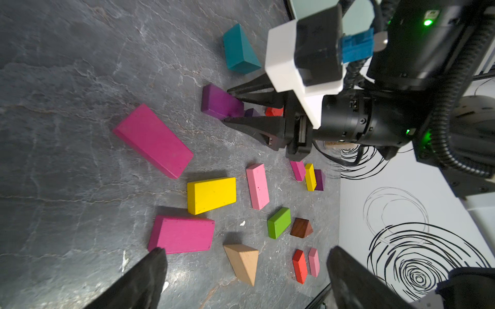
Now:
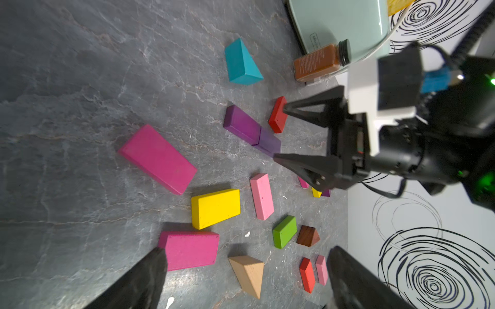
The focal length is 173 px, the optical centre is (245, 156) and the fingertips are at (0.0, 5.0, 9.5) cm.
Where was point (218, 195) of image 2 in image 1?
[214, 181]
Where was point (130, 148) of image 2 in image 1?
[124, 127]
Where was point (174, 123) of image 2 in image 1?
[171, 106]
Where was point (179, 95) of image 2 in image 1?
[176, 78]
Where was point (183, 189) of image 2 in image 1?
[179, 174]
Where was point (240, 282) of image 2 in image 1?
[235, 269]
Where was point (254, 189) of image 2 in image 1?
[250, 179]
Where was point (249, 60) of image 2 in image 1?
[248, 49]
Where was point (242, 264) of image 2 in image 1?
[237, 251]
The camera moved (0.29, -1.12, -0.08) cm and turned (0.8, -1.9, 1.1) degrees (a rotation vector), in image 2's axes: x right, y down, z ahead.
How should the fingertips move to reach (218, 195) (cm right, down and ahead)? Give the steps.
Match in image 1: (214, 181)
Lens distortion: small, but non-square pixels can throw off triangulation
Depth: about 19.4 cm
Right of the camera: about -3.0 cm
Down from the camera: about 4.1 cm
Offset = (right, down, depth) - fingertips = (-3.0, 4.1, 19.4) - (0.0, 5.0, 9.5) = (-3.0, -0.9, 9.9) cm
Would closing now pinch that exact spot? no
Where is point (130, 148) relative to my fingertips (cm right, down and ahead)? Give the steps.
Match in image 1: (124, 127)
Lens distortion: small
Corrected for the turn = (124, 127) rotated by (-0.8, 1.9, -1.1) degrees = (132, 132)
Shift in y = 132 - 148 = -16 px
Pixels from centre = 132 - 156 = -24 px
Depth = (focal length * move down - pixels from centre * move ahead) / shift = (173 * (-1.12) - (-24) * (-0.08)) / (-16) = (-193.76 - 1.92) / (-16) = -195.68 / (-16) = 12.2 cm
Right of the camera = (x - centre x) * depth / focal length = (130 - 245) * 12.2 / 173 = -8.1 cm
Down from the camera = (y - centre y) * depth / focal length = (148 - 156) * 12.2 / 173 = -0.6 cm
Offset = (right, down, depth) - fingertips = (-8.1, -0.6, 12.2) - (0.0, 5.0, 9.5) = (-8.1, -5.6, 2.7) cm
Would closing now pinch that exact spot? no
